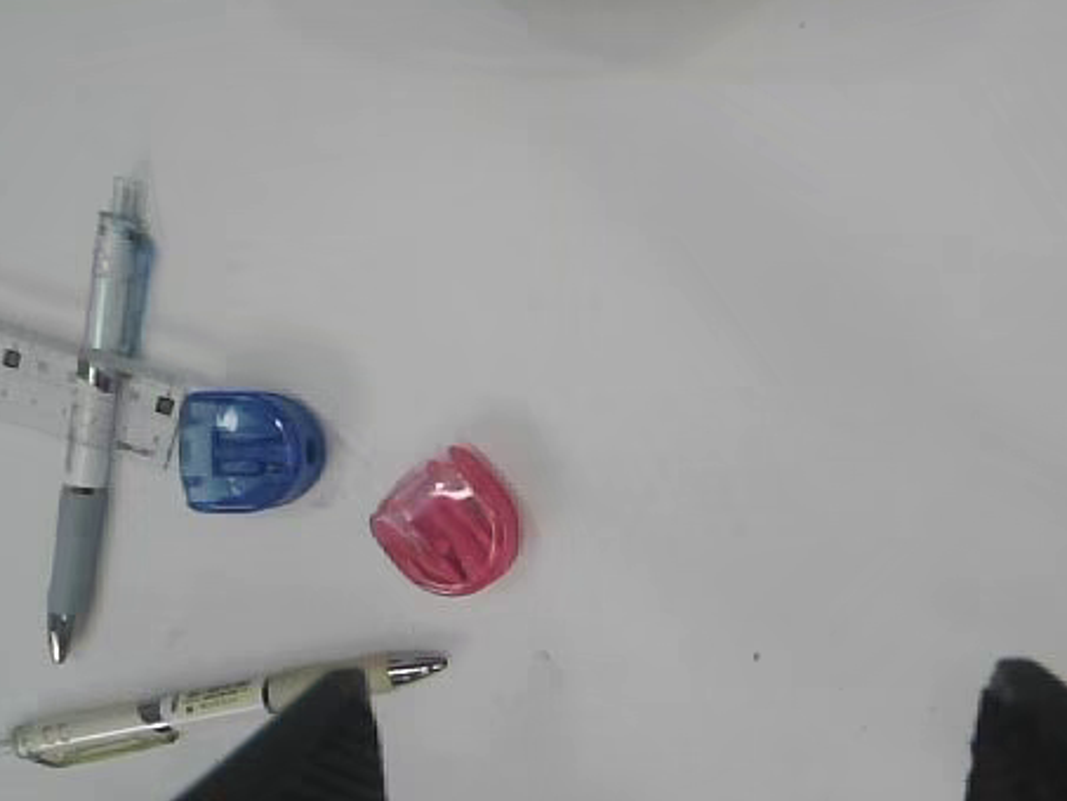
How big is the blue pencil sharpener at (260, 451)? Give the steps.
Actual size ≈ 4.1 cm
Edge pixels: (180, 451), (323, 451)
Size in the image = 323 - 180 = 143 px
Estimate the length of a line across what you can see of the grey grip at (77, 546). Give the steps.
Actual size ≈ 3.9 cm
Edge pixels: (69, 616), (84, 492)
Size in the image = √((84 - 69)² + (616 - 492)²) = 125 px
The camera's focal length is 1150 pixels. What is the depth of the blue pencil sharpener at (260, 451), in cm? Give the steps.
Depth = focal length × actual size / size in the image = 1150 × 4.1 / 143 = 33.0 cm
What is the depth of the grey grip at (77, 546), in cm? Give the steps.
Depth = focal length × actual size / size in the image = 1150 × 3.9 / 125 = 35.9 cm
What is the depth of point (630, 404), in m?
0.35
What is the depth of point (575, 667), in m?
0.35
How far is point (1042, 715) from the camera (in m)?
0.10
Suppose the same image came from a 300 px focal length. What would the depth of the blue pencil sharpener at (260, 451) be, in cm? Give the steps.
Depth = focal length × actual size / size in the image = 300 × 4.1 / 143 = 8.6 cm
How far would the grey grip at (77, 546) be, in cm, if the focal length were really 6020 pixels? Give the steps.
Depth = focal length × actual size / size in the image = 6020 × 3.9 / 125 = 187.8 cm
